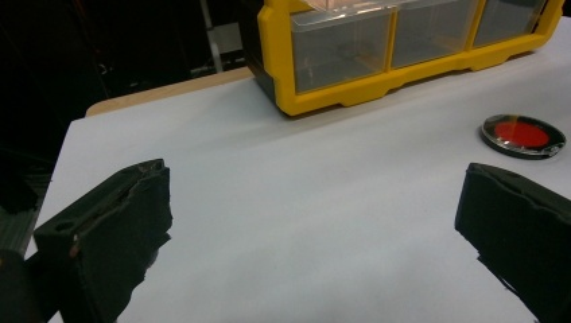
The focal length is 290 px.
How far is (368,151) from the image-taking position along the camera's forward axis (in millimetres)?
271

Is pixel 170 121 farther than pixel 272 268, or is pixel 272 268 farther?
pixel 170 121

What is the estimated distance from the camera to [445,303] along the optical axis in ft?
0.53

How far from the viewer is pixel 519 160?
0.802 feet

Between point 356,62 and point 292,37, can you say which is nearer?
point 292,37

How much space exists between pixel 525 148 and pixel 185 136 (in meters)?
0.32

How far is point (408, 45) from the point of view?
0.33 meters

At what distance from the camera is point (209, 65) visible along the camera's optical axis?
1705 mm

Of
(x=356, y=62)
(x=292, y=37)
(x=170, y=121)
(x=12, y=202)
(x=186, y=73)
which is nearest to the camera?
(x=292, y=37)

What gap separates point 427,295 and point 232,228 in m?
0.13

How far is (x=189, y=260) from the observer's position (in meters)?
0.20

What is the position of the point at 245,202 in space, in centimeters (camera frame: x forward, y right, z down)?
(23.4, -3.2, 3.3)

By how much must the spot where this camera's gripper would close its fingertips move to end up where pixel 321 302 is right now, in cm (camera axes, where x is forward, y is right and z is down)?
(5.5, 1.1, 7.4)

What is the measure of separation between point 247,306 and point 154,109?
291 millimetres

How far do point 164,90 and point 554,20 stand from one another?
55.4 centimetres

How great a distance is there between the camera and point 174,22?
1.44 metres

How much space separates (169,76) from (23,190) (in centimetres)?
84.9

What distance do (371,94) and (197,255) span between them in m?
0.25

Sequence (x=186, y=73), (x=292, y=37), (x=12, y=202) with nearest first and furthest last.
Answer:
(x=292, y=37) → (x=12, y=202) → (x=186, y=73)

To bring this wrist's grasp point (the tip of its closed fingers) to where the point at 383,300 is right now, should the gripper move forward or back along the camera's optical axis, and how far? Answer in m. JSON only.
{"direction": "forward", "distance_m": 0.052}

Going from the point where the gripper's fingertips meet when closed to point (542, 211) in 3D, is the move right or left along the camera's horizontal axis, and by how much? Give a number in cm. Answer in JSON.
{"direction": "right", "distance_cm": 4.1}

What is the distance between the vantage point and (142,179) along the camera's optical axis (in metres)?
0.08

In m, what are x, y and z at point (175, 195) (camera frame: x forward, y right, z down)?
(0.247, -0.093, 0.029)

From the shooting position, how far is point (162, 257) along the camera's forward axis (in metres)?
0.20

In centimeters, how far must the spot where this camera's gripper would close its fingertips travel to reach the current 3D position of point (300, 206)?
11.6

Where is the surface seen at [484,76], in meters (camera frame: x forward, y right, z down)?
(0.367, 0.251, -0.109)

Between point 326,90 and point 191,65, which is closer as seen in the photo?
point 326,90
